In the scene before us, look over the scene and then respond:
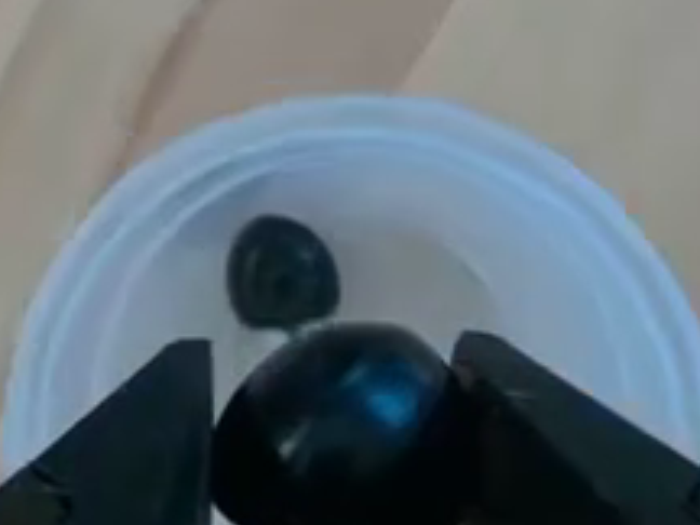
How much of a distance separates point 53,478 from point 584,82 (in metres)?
0.178

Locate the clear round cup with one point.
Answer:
(523, 234)

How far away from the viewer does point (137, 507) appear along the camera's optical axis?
0.070 metres

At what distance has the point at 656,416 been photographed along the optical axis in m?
0.149

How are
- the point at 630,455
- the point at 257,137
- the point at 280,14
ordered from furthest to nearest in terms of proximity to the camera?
1. the point at 280,14
2. the point at 257,137
3. the point at 630,455

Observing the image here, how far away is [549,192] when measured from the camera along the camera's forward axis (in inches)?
5.64

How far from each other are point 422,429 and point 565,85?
0.498ft

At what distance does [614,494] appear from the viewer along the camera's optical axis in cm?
7.3

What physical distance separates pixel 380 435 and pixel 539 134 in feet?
0.492

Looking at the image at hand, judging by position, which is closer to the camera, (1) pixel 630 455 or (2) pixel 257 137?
(1) pixel 630 455

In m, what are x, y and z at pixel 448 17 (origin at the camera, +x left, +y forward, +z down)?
(-0.021, 0.229, -0.053)

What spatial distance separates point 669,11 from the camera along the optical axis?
22.6cm

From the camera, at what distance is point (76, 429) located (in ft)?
0.270

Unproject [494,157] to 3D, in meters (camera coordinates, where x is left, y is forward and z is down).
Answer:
(-0.019, 0.143, -0.014)

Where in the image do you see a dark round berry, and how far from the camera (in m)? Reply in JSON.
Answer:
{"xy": [335, 468], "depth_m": 0.088}

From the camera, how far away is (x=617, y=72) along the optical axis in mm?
227

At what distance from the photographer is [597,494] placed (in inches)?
2.88

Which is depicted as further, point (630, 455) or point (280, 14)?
point (280, 14)
